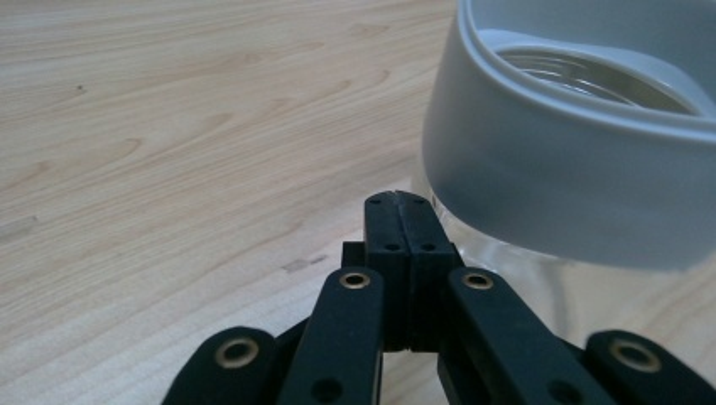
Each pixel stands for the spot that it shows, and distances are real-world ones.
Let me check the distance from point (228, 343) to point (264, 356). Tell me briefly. From point (228, 343) to point (264, 356) it is 0.7 centimetres.
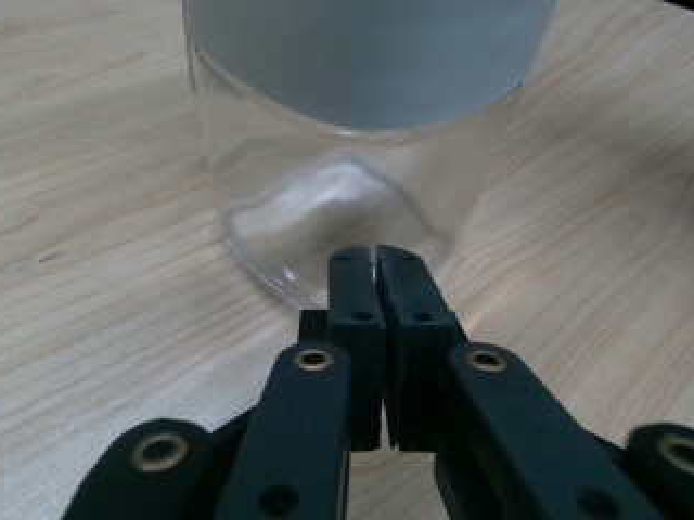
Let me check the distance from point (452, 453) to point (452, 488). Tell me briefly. From point (452, 453) to point (452, 488) it is 0.5 centimetres.
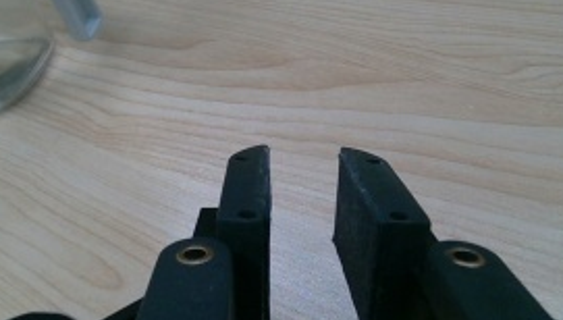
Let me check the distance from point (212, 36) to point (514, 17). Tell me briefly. From point (212, 36) to point (514, 17) it is 15.2 centimetres.
